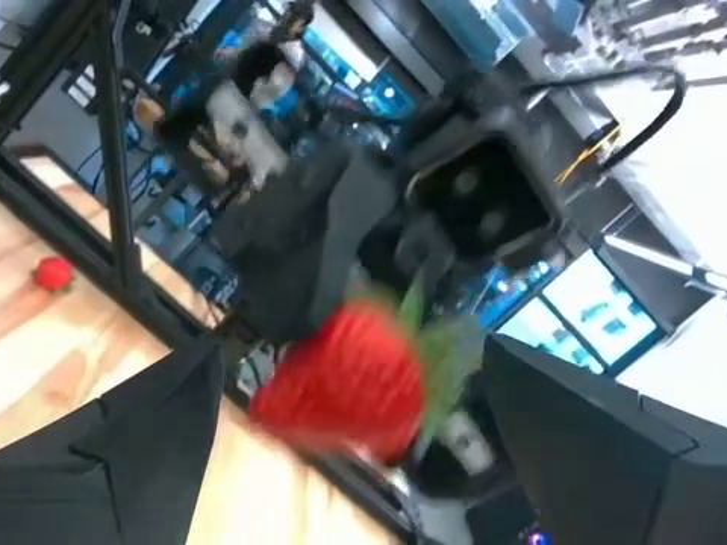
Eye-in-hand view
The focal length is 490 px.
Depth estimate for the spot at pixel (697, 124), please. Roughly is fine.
The distance from the camera to the spot at pixel (697, 124) is 342 centimetres.

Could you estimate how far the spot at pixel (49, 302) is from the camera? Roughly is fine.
The camera is separated from the spot at pixel (49, 302) by 46 centimetres.

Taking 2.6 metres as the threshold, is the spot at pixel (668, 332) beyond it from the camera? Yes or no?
yes

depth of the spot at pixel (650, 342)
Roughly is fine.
The spot at pixel (650, 342) is at a depth of 444 centimetres.

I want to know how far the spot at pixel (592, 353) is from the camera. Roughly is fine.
The spot at pixel (592, 353) appears at a camera distance of 449 centimetres.

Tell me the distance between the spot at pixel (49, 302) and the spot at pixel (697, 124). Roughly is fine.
The estimated distance from the spot at pixel (697, 124) to the spot at pixel (49, 302) is 401 centimetres.

